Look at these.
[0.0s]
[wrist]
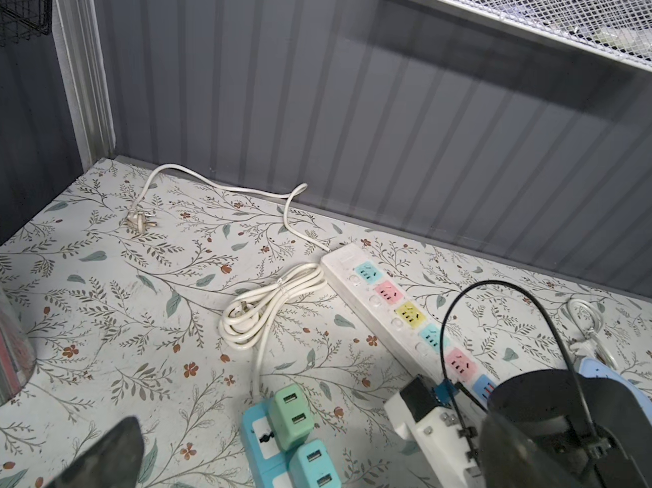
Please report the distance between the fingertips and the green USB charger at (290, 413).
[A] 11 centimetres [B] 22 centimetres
B
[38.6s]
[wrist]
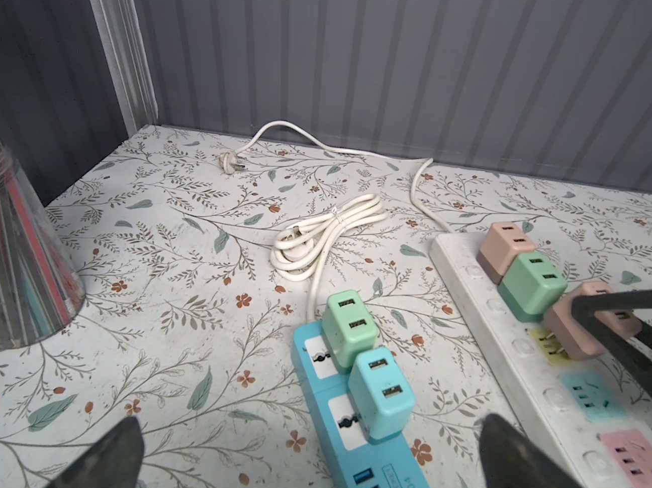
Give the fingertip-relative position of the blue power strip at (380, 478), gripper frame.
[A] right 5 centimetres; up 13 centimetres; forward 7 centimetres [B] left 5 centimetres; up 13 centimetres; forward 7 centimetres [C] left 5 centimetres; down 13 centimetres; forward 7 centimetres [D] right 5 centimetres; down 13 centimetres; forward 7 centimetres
D
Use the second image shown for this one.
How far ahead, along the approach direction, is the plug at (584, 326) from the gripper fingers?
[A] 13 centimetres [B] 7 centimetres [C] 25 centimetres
A
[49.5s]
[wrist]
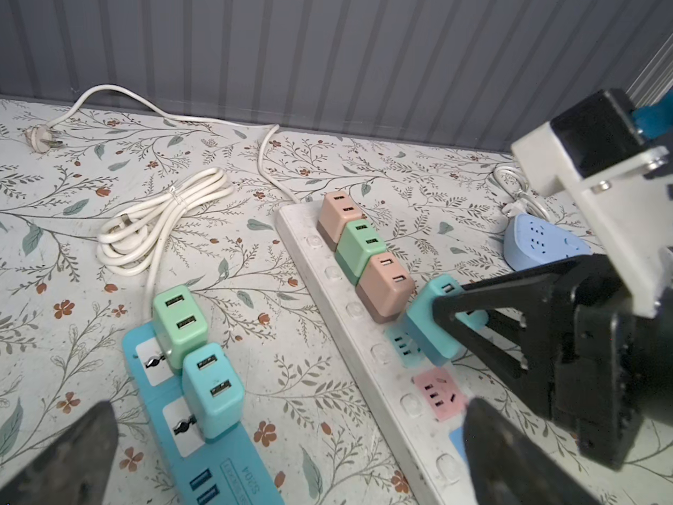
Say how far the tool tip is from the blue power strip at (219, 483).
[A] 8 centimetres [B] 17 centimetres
B
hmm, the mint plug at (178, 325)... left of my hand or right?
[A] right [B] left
B
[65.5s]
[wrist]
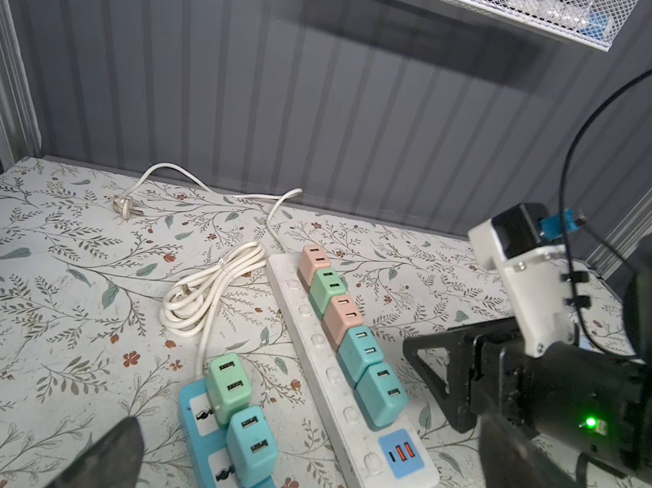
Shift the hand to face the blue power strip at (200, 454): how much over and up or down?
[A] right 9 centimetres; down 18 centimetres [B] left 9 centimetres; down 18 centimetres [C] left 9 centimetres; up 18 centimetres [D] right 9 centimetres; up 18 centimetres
B
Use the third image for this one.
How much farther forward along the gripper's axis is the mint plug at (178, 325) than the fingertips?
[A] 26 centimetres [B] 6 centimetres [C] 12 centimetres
C
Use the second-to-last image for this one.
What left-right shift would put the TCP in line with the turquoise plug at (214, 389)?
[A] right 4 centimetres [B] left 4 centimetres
B
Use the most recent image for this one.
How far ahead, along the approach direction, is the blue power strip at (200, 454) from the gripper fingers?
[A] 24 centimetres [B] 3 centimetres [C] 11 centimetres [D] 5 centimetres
C
